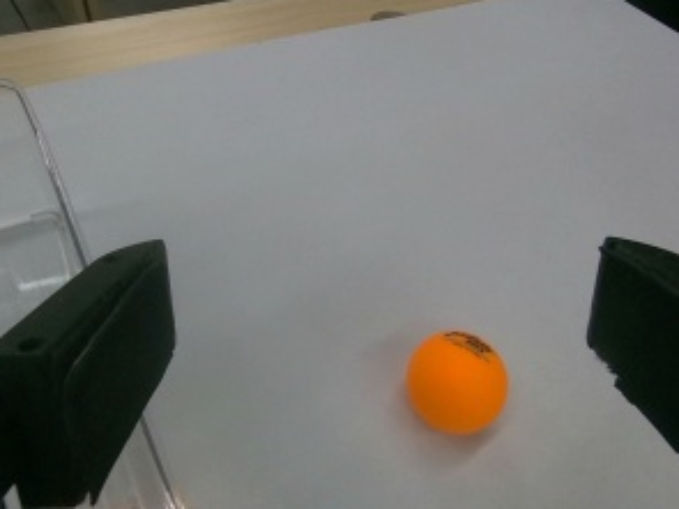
The breadth of the ball is about 4 cm.
The ball appears at a camera distance of 19 cm.
